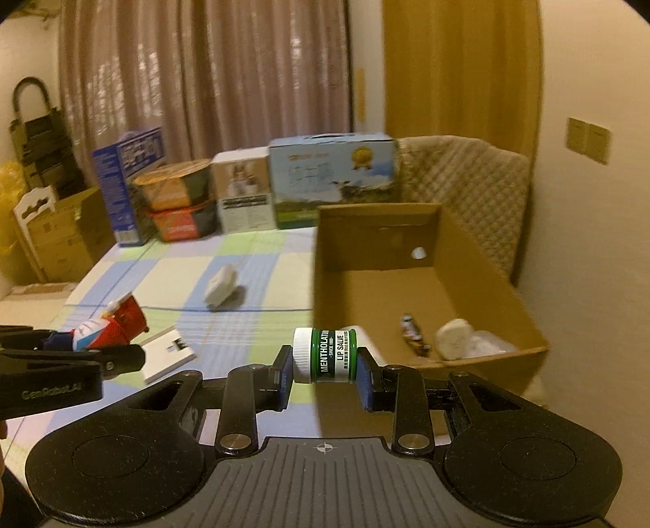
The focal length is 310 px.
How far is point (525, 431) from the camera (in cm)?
5.3
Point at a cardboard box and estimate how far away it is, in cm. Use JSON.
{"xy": [323, 169], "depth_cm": 63.1}
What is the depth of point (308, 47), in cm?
118.7
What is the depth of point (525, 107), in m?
0.644
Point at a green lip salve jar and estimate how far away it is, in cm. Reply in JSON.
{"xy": [323, 354], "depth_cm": 13.2}
